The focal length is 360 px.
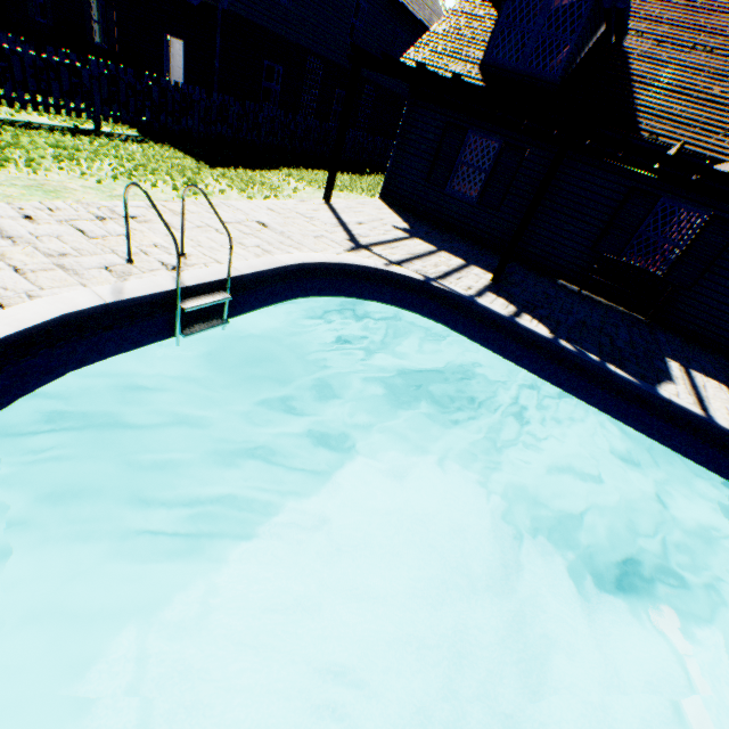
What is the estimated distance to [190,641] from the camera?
3672mm

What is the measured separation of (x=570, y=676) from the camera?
4449 mm

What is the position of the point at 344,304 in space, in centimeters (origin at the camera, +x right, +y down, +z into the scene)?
(-37, -112, 686)

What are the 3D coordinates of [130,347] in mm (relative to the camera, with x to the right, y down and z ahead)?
(-2589, -183, 4031)

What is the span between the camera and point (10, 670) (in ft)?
10.4

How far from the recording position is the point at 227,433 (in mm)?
5836

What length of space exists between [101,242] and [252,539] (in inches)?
163

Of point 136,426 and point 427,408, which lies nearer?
point 136,426

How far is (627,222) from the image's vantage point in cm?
894

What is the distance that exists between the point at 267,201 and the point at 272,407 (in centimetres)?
458

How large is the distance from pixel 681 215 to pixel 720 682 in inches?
357

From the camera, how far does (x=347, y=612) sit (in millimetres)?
4297

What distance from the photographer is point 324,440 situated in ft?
20.7

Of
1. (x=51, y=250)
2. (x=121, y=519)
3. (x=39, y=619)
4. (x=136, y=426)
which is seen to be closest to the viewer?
(x=39, y=619)

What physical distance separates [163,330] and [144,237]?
5.08ft

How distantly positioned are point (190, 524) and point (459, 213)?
10.4 meters

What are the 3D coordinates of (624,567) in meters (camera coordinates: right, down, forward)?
(4.29, 3.35, 6.01)

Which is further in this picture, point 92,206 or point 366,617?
point 92,206

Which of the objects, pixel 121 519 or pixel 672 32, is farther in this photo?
pixel 672 32

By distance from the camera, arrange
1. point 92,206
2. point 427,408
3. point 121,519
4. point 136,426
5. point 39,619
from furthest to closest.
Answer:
point 427,408
point 92,206
point 136,426
point 121,519
point 39,619

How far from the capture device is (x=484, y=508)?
6.15 meters

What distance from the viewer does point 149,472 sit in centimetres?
495

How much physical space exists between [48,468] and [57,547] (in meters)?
0.92
